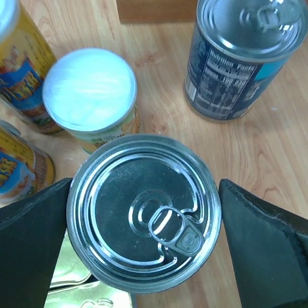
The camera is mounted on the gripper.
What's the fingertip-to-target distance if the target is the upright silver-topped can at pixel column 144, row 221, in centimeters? 2.8 cm
